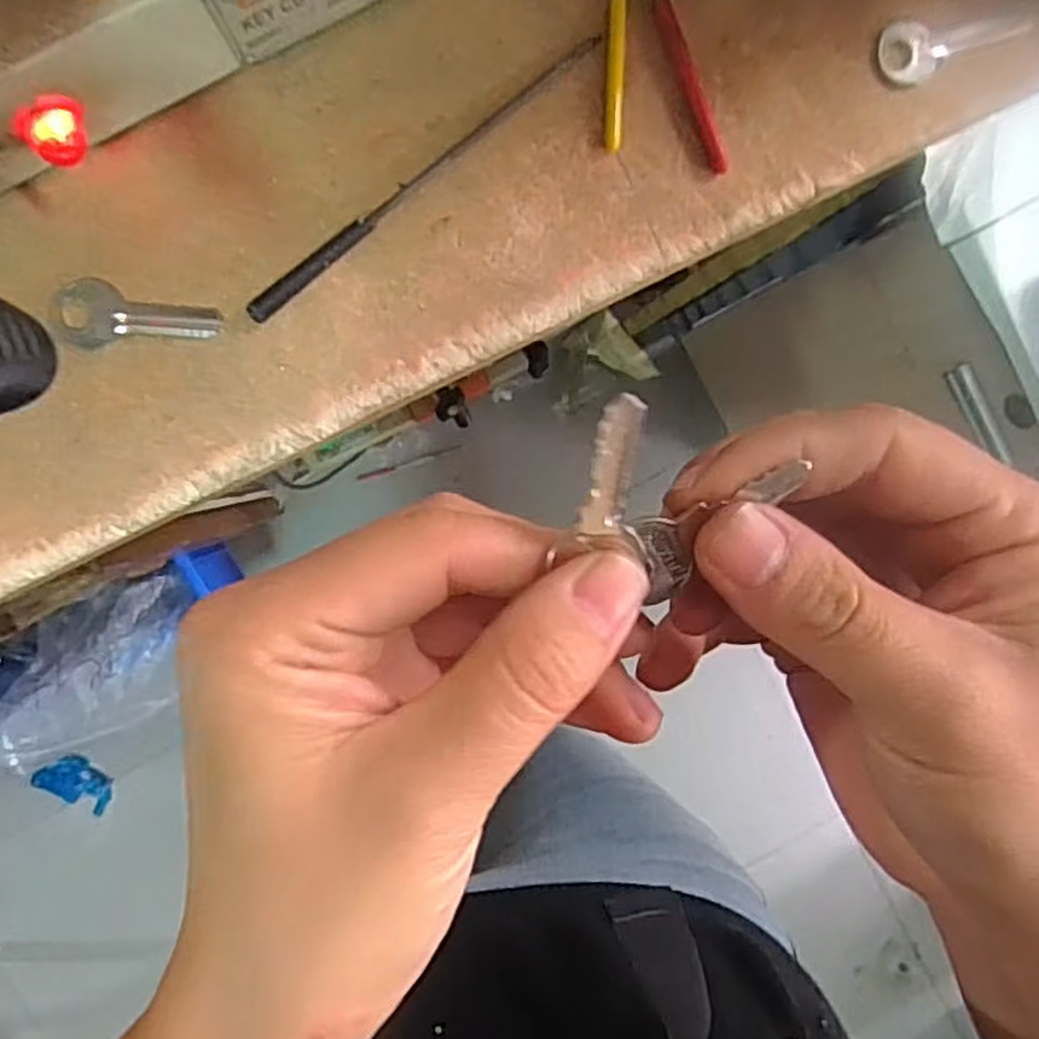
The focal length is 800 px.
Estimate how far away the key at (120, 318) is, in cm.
24.6
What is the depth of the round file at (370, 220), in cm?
24.7
